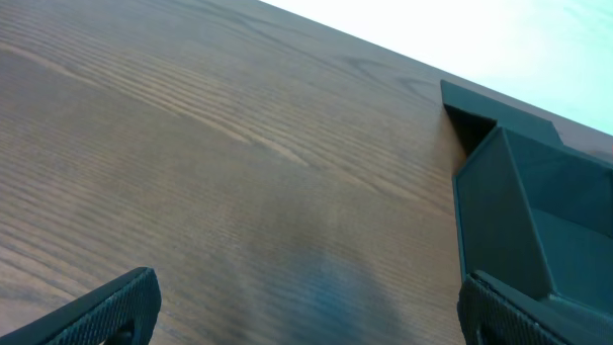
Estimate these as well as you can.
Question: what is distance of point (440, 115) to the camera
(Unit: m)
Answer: 0.459 m.

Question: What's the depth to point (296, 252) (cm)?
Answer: 25.8 cm.

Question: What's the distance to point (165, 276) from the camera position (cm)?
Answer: 22.0 cm.

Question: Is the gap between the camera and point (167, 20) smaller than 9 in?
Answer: No.

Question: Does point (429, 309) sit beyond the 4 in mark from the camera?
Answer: Yes.

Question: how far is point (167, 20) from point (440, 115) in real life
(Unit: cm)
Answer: 39.6 cm.

